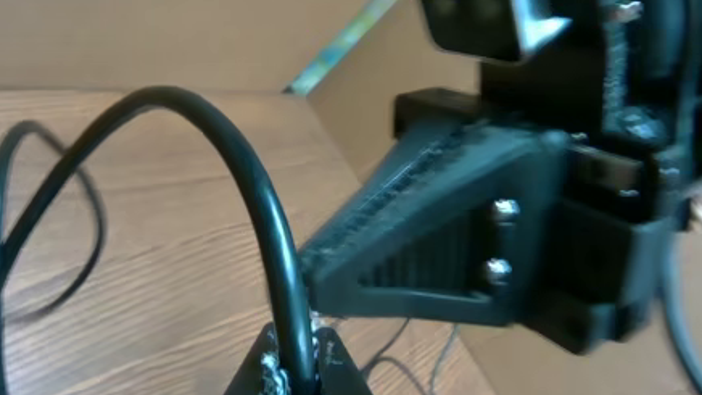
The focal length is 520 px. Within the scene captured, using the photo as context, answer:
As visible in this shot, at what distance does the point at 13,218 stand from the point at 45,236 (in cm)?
3.8

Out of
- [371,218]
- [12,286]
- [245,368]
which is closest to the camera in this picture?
[245,368]

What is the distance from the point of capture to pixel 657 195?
0.158 meters

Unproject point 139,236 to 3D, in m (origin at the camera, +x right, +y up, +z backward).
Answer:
(-0.266, -0.049, -0.641)

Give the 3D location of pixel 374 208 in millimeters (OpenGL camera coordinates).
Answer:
(7, -3, -157)

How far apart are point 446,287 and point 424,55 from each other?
2.796 feet

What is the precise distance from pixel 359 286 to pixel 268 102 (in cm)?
90.1

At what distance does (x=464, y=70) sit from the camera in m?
0.931

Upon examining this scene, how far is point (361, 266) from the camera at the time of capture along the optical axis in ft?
0.490

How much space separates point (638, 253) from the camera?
16.4cm

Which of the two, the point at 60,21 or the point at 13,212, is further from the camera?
the point at 60,21

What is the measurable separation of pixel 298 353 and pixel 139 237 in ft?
2.041

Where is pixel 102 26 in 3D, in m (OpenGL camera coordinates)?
(-0.316, 0.216, -0.626)

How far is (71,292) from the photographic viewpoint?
544 mm

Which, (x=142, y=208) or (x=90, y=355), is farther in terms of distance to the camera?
(x=142, y=208)

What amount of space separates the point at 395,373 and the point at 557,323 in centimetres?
68.9

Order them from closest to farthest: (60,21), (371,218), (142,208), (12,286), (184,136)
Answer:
(371,218) < (12,286) < (60,21) < (142,208) < (184,136)

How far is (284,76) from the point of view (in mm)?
1005

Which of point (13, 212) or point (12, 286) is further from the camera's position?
point (13, 212)

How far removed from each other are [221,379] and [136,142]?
34.5 cm

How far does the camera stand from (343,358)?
80 millimetres

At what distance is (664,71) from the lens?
20.1 centimetres

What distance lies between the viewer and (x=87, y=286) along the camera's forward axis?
560 mm
